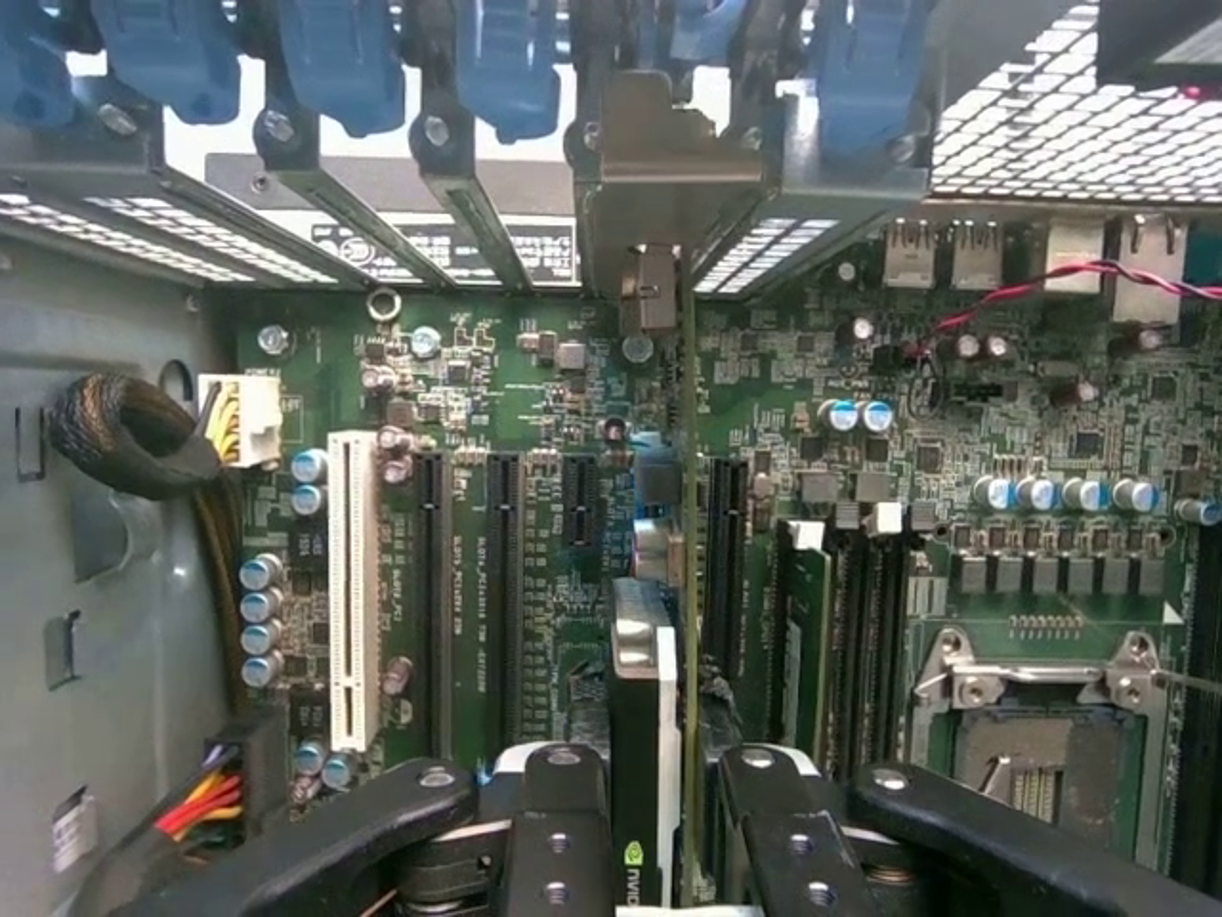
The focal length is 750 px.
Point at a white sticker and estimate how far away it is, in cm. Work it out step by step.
Pixel: (73, 826)
Endpoints: (74, 793), (74, 864)
Span in the image = 864 - 793 = 71 px
Physical span ~ 1.5 cm
Depth = focal length * physical span / span in the image = 750 * 1.5 / 71 = 15.8 cm
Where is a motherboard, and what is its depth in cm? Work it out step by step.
Pixel: (948, 530)
Endpoints: (245, 502), (1194, 566)
Span in the image = sqrt((1194 - 245)**2 + (566 - 502)**2) = 951 px
Physical span ~ 27.3 cm
Depth = focal length * physical span / span in the image = 750 * 27.3 / 951 = 21.5 cm
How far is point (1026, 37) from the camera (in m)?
0.10
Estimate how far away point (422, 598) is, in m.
0.21
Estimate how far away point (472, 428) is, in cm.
20.9
